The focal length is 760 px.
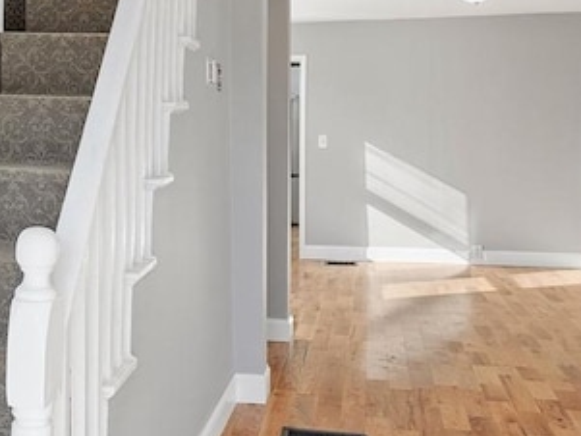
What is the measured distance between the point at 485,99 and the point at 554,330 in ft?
8.93

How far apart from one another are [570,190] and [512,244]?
686 mm

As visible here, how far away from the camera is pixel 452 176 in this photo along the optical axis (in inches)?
284

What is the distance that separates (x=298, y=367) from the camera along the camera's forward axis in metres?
4.07

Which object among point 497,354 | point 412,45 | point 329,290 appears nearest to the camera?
point 497,354

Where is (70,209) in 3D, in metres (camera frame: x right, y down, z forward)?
(-0.44, -0.02, 1.49)

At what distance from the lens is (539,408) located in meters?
3.63

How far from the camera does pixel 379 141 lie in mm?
7258

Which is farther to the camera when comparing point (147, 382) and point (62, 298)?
point (147, 382)

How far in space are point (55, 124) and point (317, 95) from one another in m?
5.06

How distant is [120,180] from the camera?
173 centimetres

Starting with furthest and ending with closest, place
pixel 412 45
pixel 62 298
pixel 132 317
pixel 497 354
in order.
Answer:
1. pixel 412 45
2. pixel 497 354
3. pixel 132 317
4. pixel 62 298

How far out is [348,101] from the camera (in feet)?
23.8

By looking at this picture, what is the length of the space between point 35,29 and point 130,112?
1225 mm

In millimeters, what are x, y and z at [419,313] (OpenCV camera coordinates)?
(853, 630, 5359)

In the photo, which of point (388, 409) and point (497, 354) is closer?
point (388, 409)

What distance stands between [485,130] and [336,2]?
1.94m

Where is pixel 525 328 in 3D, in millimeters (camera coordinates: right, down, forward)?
(1441, 673, 5040)

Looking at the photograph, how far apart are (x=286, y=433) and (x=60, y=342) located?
6.70 ft

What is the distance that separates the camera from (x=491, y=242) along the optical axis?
7.23 m

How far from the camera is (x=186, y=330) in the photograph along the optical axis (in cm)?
255

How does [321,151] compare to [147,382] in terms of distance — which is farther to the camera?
[321,151]

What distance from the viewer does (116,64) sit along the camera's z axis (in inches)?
67.6
